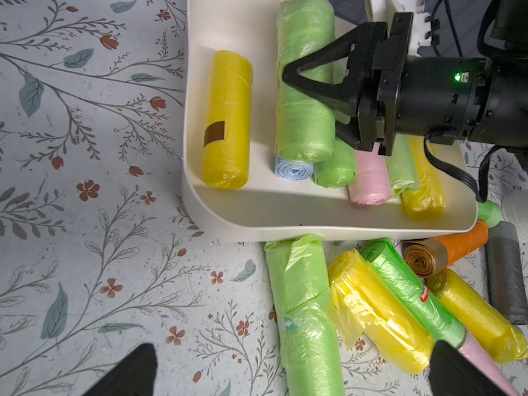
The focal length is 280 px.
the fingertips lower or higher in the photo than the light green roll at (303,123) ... lower
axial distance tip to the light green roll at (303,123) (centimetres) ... 17.4
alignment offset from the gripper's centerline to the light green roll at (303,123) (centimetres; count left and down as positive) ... -1.1, -3.6
